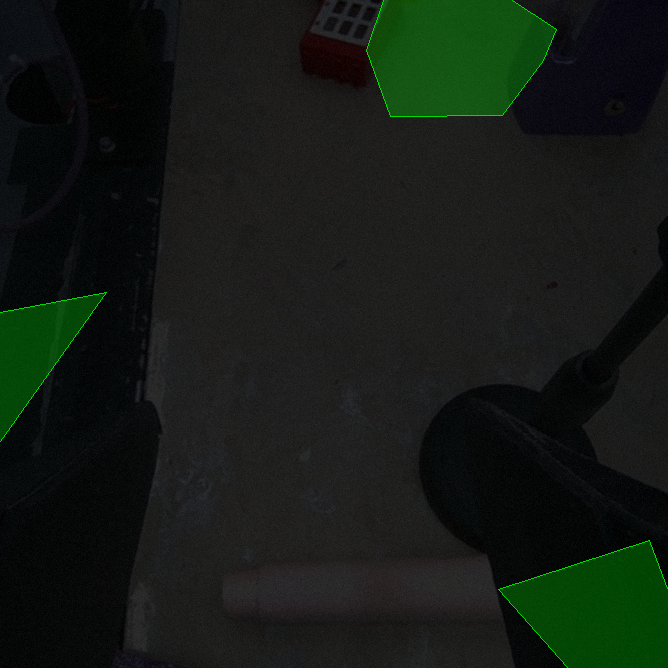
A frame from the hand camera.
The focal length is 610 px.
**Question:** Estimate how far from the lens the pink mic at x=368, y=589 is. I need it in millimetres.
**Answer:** 324 millimeters.

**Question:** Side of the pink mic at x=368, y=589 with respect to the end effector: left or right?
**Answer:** Right.

